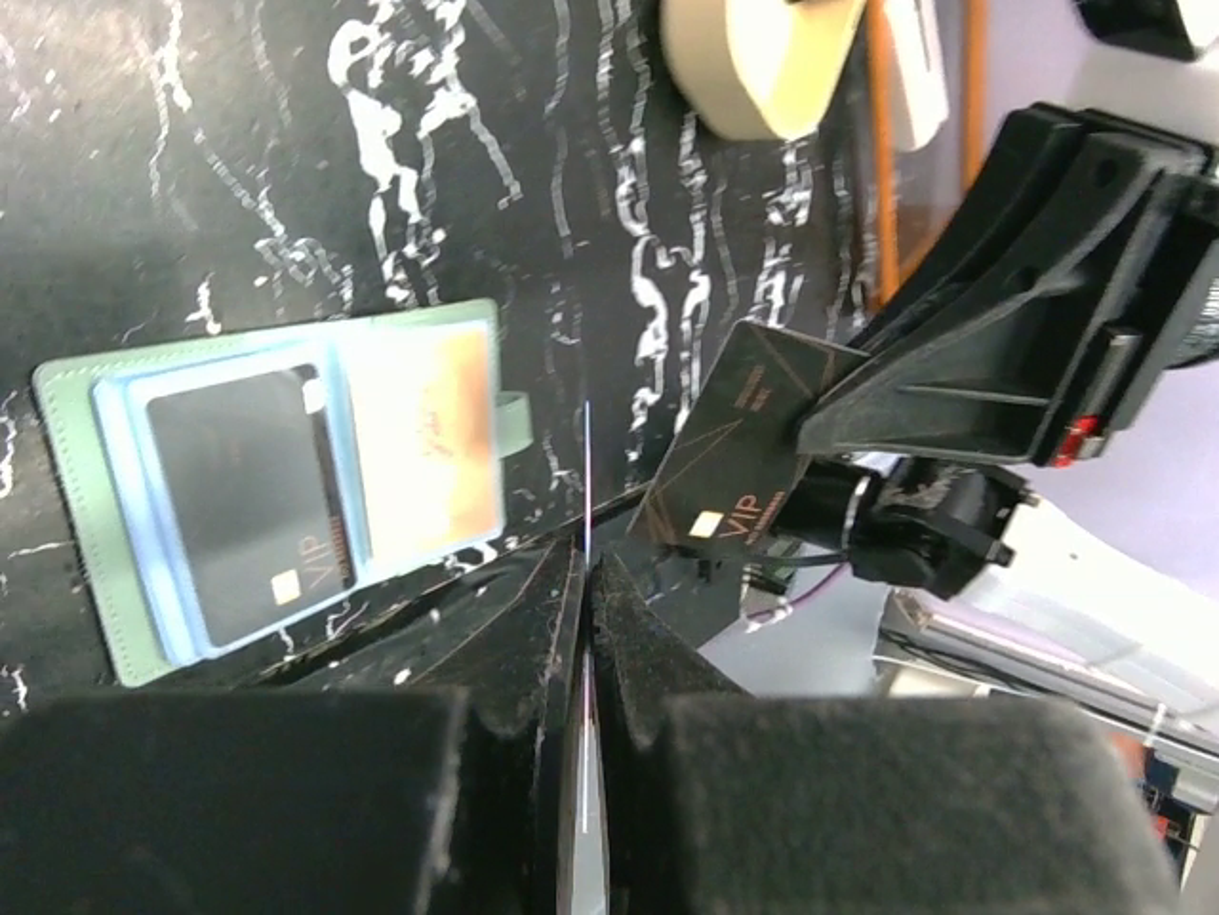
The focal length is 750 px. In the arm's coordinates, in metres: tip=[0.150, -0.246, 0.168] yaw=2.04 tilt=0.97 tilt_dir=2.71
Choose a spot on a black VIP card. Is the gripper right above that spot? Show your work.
Black VIP card: pixel (242, 447)
Where the gripper would land: (257, 426)
Gap right in the picture: about -0.005 m
Gap up in the picture: about -0.005 m
Picture right, in the arm's axes = (cos(yaw), sin(yaw)) = (cos(2.04), sin(2.04)) = (-0.452, 0.892)
Picture up, in the arm's axes = (-sin(yaw), cos(yaw)) = (-0.892, -0.452)
Move = gap right * picture right + gap up * picture up = -0.005 * (-0.452, 0.892) + (-0.005) * (-0.892, -0.452) = (0.007, -0.002) m
New position = tip + move = (0.150, -0.246) + (0.007, -0.002) = (0.157, -0.248) m
Length of the move = sqrt(0.007^2 + (-0.002)^2) = 0.007 m
Lined up (within 0.02 m)? 0.007 < 0.02, so yes
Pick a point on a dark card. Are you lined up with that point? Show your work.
Dark card: pixel (730, 471)
Where the gripper would land: (257, 426)
Gap right in the picture: about 0.106 m
Gap up in the picture: about -0.017 m
Picture right, in the arm's axes = (cos(yaw), sin(yaw)) = (cos(2.04), sin(2.04)) = (-0.452, 0.892)
Picture up, in the arm's axes = (-sin(yaw), cos(yaw)) = (-0.892, -0.452)
Move = gap right * picture right + gap up * picture up = 0.106 * (-0.452, 0.892) + (-0.017) * (-0.892, -0.452) = (-0.033, 0.102) m
New position = tip + move = (0.150, -0.246) + (-0.033, 0.102) = (0.117, -0.144) m
Length of the move = sqrt((-0.033)^2 + 0.102^2) = 0.107 m
Lined up (within 0.02 m)? 0.107 >= 0.02, so no
